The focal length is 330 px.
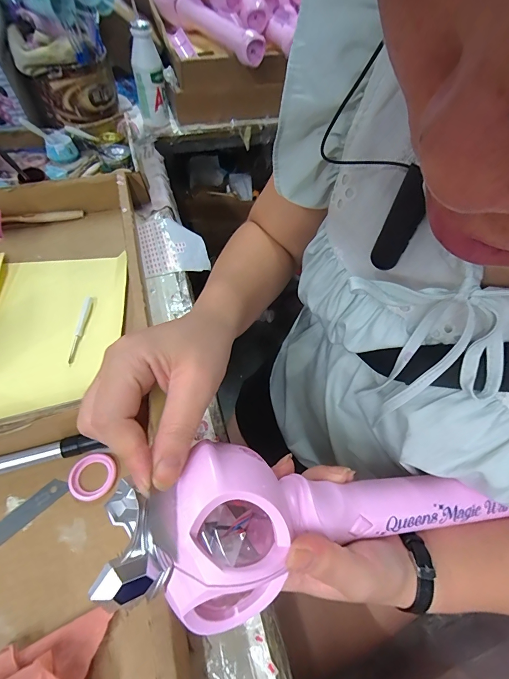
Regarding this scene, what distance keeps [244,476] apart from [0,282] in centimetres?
38.3

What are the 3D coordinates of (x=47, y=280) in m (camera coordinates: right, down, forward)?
(-0.253, -0.071, 0.407)

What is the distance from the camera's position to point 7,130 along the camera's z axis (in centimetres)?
53.5

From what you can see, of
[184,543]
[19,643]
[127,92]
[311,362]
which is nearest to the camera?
[184,543]

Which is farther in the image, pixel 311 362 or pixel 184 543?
pixel 311 362

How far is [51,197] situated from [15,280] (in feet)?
0.449

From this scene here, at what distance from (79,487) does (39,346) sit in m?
0.162

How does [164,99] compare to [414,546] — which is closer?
[414,546]

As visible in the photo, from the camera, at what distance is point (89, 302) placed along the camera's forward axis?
0.387 m

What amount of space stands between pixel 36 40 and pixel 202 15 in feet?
1.065

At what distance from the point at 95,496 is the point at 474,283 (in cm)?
30.7

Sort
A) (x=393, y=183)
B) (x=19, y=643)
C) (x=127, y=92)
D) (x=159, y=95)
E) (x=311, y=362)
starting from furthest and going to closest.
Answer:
(x=127, y=92) > (x=159, y=95) > (x=311, y=362) > (x=19, y=643) > (x=393, y=183)

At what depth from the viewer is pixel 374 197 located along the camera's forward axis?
213 mm

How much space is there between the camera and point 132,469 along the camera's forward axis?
0.168 meters

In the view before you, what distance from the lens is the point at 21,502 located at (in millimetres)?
274

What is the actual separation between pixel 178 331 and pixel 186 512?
0.101 m

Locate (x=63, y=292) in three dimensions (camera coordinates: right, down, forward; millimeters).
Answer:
(-229, -57, 401)

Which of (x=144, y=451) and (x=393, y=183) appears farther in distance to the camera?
(x=393, y=183)

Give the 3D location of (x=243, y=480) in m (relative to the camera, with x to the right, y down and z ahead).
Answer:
(-0.006, 0.078, 0.183)

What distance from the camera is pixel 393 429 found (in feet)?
0.922

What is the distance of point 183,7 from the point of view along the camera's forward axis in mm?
661

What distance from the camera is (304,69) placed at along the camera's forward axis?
0.609 ft

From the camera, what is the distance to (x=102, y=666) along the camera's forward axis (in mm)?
221
